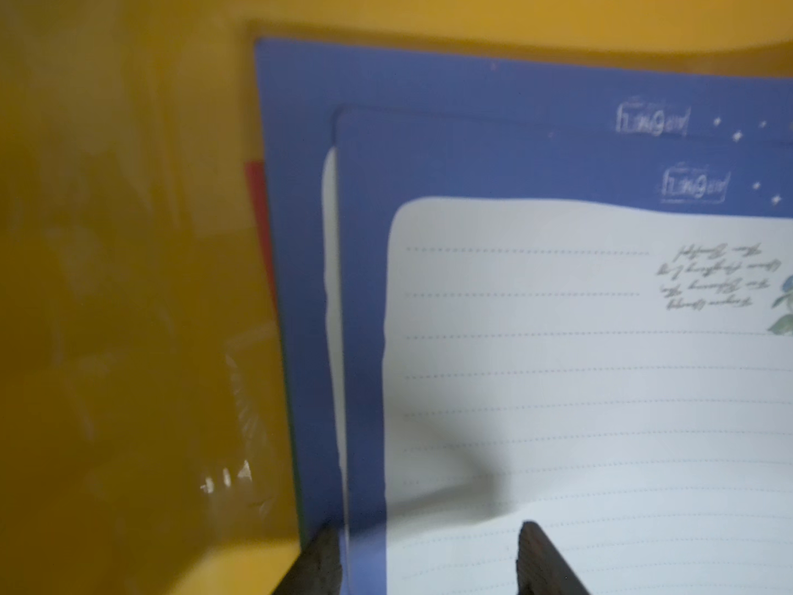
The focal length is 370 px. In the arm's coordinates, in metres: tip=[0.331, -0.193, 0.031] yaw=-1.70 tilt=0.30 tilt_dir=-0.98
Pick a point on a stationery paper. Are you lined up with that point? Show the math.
Stationery paper: pixel (613, 400)
Where the gripper would land: (426, 530)
Gap right in the picture ≈ 0.048 m
Gap up in the picture ≈ 0.031 m
Picture right, in the arm's axes = (cos(yaw), sin(yaw)) = (cos(-1.70), sin(-1.70)) = (-0.129, -0.992)
Picture up, in the arm's axes = (-sin(yaw), cos(yaw)) = (0.992, -0.129)
Move = gap right × picture right + gap up × picture up = 0.048 × (-0.129, -0.992) + 0.031 × (0.992, -0.129) = (0.025, -0.052) m
New position = tip + move = (0.331, -0.193) + (0.025, -0.052) = (0.356, -0.245) m
Length of the move = √(0.025² + (-0.052)²) = 0.058 m
Lined up (within 0.02 m)? 0.058 ≥ 0.02, so no
